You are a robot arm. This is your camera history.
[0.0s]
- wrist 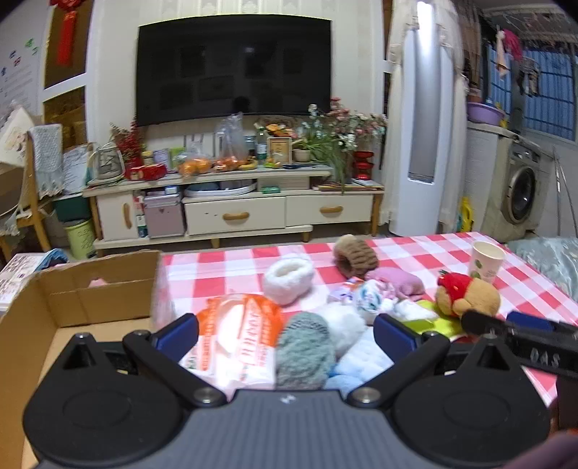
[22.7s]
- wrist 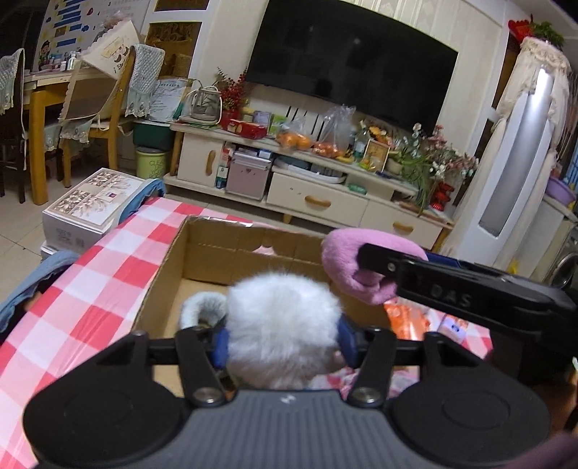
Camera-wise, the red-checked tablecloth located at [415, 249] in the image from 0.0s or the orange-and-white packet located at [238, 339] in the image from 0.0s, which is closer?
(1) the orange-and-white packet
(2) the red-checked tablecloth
1
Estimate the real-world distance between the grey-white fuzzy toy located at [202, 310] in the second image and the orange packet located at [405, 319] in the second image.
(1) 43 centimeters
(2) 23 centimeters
2
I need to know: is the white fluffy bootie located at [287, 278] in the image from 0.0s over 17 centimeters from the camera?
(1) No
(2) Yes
2
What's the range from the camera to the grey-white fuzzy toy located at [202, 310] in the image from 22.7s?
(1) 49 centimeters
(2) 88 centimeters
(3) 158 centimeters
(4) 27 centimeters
4
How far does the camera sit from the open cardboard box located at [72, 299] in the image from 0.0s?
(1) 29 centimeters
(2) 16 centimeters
1
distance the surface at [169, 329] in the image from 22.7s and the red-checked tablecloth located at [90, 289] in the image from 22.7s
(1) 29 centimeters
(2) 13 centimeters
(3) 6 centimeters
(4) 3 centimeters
2
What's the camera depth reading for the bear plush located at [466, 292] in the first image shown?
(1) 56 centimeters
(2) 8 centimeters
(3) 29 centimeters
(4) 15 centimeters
3
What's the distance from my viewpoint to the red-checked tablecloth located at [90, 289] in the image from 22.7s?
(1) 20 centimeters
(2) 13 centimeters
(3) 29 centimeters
3
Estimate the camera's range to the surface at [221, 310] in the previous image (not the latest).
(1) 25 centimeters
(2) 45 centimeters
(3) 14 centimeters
1
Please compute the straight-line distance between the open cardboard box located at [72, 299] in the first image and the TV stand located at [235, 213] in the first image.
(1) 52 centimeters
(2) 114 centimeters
2
